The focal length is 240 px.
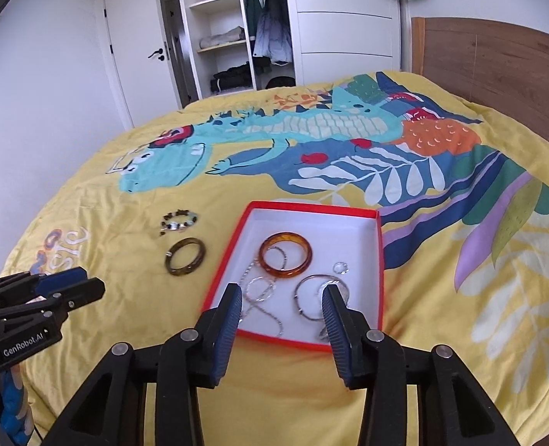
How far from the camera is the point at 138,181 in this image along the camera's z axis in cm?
60.0

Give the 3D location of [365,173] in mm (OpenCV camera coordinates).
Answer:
(186, -102, 455)

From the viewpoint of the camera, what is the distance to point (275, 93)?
3.567 feet

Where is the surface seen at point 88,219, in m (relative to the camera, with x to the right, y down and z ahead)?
(-0.507, -0.015, 0.503)

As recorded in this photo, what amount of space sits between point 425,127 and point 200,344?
27.54 inches

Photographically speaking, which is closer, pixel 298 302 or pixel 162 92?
pixel 298 302

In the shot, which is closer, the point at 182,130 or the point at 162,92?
the point at 182,130

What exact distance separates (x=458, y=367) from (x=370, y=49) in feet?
5.714

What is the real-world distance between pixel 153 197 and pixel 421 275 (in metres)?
0.556

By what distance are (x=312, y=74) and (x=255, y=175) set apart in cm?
124.1

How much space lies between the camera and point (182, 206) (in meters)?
0.476

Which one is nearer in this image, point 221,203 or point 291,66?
point 221,203

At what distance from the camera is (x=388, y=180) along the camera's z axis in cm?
43.2

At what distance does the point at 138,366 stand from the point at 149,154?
33.39 inches

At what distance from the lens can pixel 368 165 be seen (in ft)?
1.565

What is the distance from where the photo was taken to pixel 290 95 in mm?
1016

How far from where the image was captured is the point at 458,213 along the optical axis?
0.326 m

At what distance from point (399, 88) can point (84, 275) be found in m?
1.059

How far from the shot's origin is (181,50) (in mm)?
1497

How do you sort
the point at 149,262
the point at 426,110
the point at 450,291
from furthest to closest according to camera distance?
the point at 426,110, the point at 149,262, the point at 450,291

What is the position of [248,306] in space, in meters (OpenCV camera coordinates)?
(-0.034, 0.107, 0.295)

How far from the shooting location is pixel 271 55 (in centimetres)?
129.3

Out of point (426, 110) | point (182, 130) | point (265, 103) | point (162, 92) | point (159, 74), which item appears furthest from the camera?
point (162, 92)
